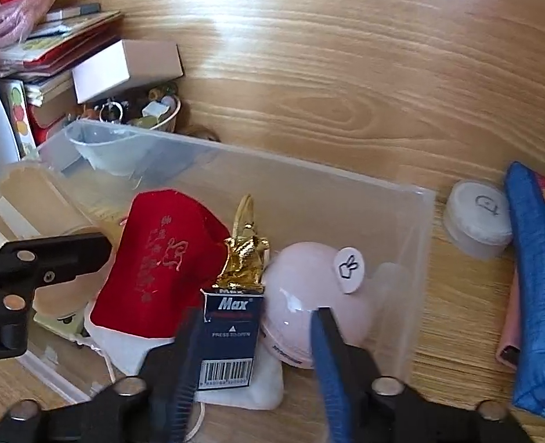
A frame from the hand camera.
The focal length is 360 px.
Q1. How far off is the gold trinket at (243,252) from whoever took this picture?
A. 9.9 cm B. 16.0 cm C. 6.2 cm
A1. B

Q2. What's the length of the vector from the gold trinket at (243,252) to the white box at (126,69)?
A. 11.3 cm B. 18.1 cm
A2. B

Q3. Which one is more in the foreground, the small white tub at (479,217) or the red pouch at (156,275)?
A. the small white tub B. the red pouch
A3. B

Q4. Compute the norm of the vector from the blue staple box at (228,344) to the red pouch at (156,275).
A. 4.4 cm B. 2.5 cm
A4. A

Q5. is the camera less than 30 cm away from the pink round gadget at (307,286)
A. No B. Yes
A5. B

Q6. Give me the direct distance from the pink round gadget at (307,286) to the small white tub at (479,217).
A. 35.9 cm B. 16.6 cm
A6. B

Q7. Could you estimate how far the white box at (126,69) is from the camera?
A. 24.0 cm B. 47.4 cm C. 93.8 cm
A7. A

